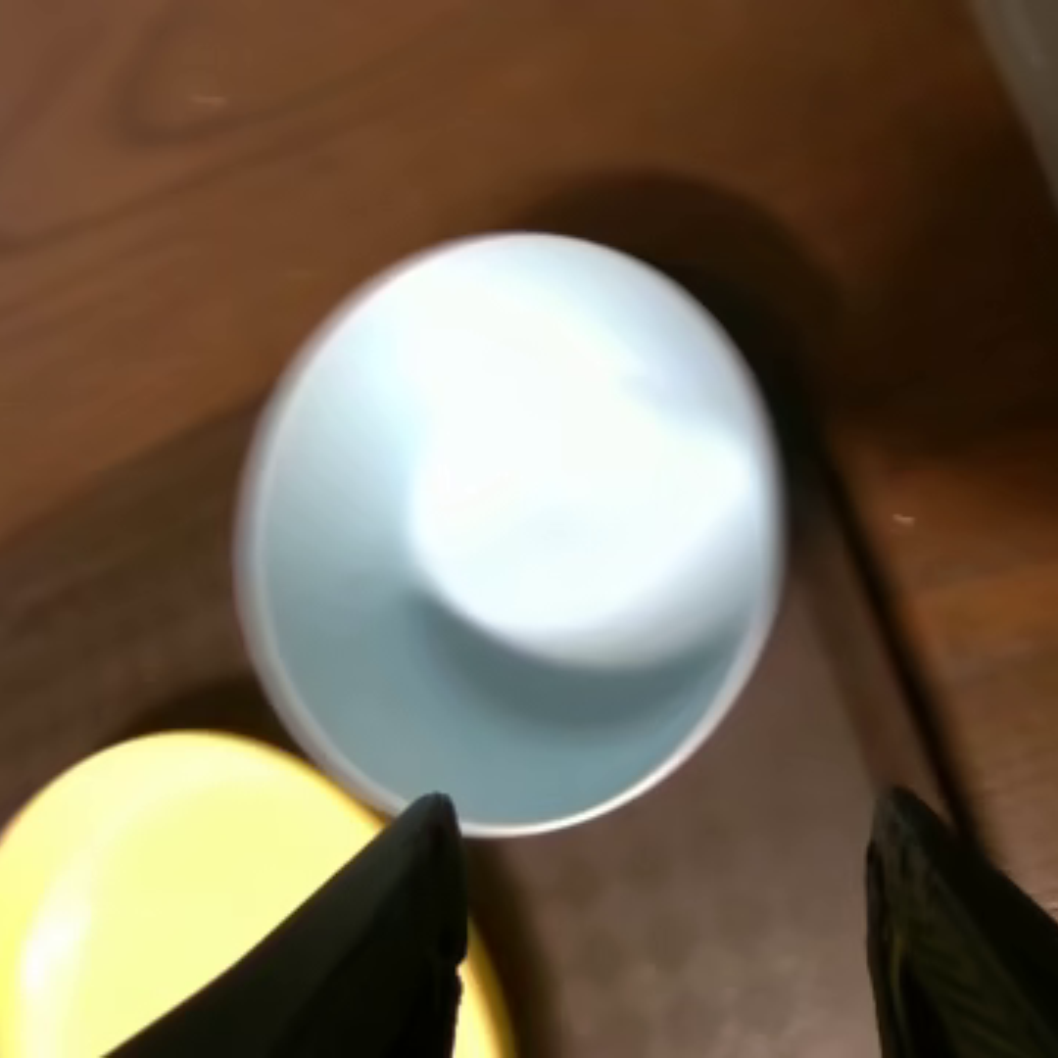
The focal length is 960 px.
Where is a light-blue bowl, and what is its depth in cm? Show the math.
Location: (424, 709)
Endpoints: (509, 236), (509, 833)
Apparent size = 833 - 236 = 597 px
Physical size: about 12.8 cm
Distance = focal length * physical size / apparent size = 960 * 12.8 / 597 = 20.6 cm
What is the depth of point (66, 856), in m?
0.271
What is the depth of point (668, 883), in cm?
21.7
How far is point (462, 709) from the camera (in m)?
0.228
